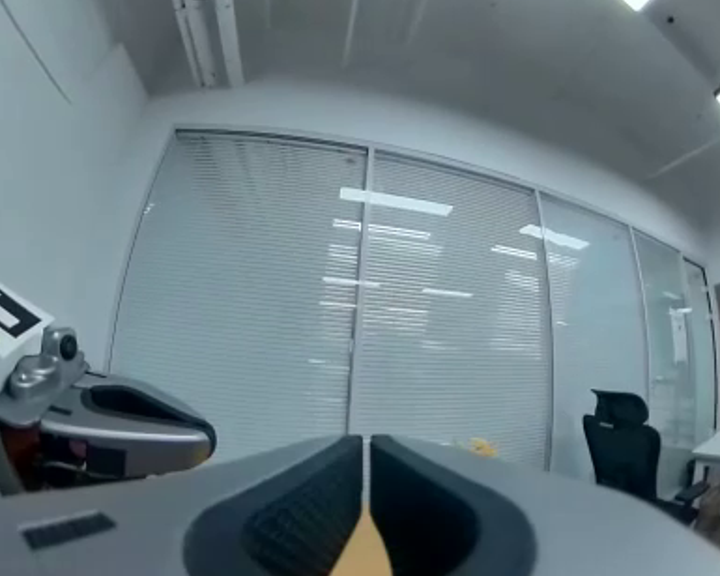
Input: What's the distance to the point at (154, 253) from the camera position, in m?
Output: 1.13 m
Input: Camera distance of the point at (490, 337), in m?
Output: 1.31 m
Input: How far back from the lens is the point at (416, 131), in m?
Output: 1.53 m
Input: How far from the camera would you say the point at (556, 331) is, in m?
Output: 1.38 m
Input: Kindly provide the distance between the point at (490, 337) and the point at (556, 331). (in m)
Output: 0.46 m
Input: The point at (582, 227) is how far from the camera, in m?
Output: 1.61 m
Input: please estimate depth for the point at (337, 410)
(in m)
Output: 1.11 m
